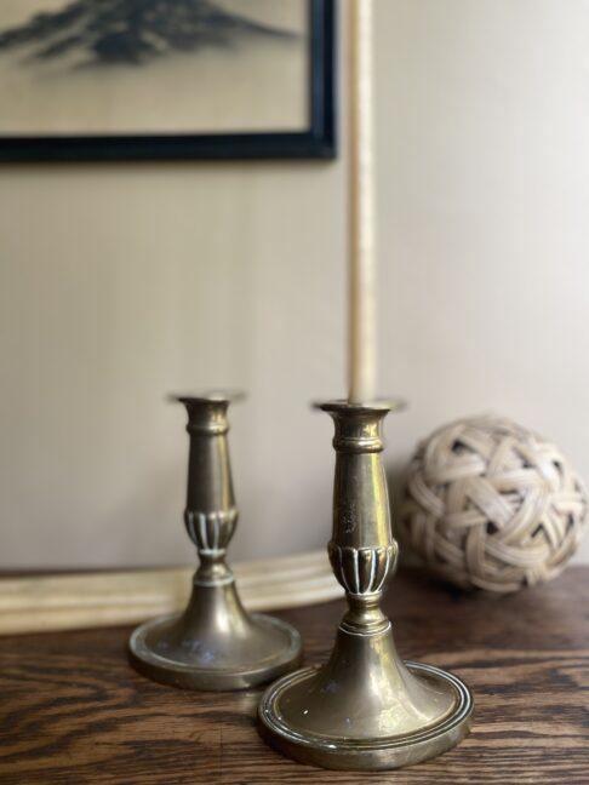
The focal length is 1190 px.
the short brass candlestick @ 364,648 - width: 0.10 metres
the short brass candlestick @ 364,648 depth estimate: 0.61 metres
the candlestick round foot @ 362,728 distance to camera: 0.59 metres
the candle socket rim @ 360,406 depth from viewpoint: 0.59 metres
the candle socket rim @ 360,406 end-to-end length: 0.05 metres
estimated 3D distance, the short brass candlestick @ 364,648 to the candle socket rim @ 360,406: 0.13 metres
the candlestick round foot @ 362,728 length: 0.11 metres
